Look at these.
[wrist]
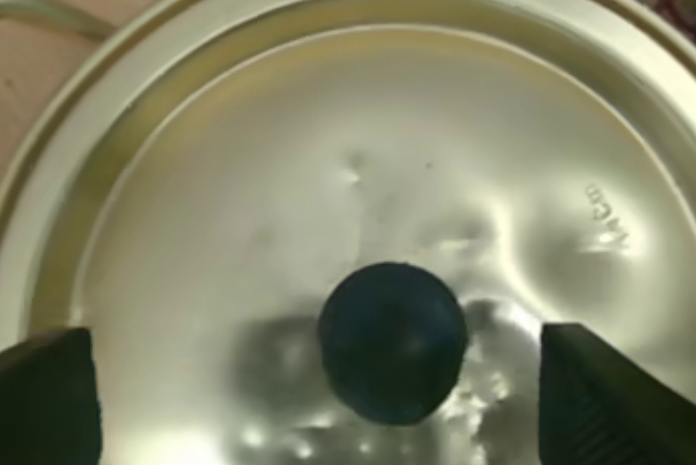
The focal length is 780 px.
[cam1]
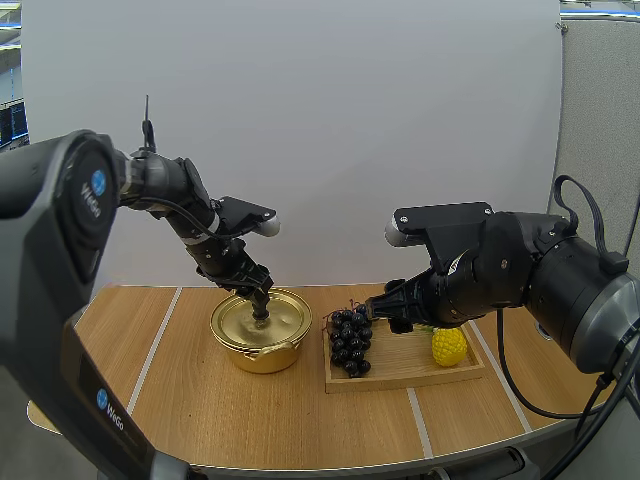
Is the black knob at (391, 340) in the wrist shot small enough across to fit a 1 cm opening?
no

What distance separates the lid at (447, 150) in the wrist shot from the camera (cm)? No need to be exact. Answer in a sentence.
As far as I can tell, the lid at (447, 150) in the wrist shot is 16 cm from the camera.

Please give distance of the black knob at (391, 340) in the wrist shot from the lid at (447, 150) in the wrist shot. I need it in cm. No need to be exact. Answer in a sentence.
In the real scene, the black knob at (391, 340) in the wrist shot and the lid at (447, 150) in the wrist shot are separated by 5 cm, point to point.

